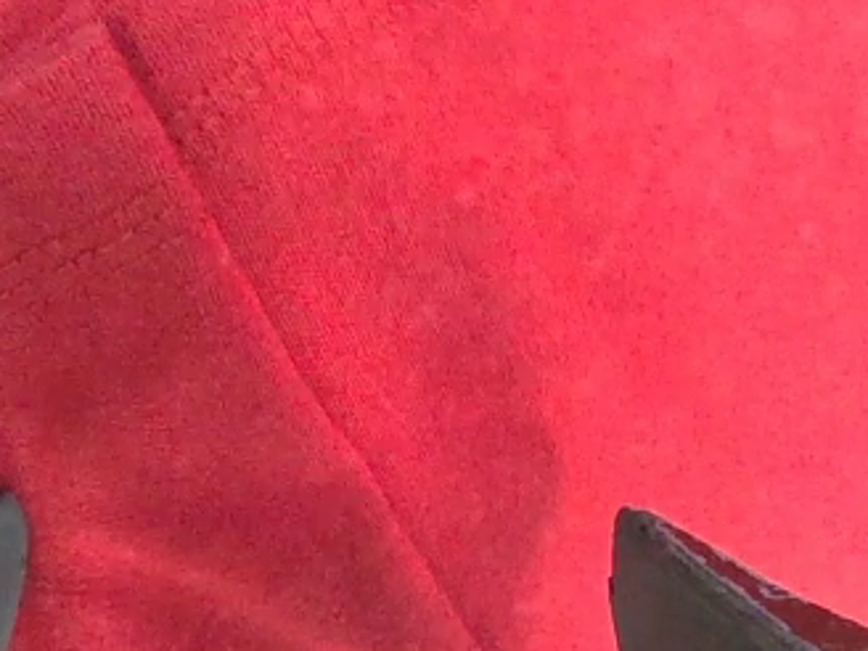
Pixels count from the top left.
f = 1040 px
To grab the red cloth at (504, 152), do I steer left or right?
Right.
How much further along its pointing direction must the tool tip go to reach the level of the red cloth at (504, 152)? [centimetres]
4.2 cm.
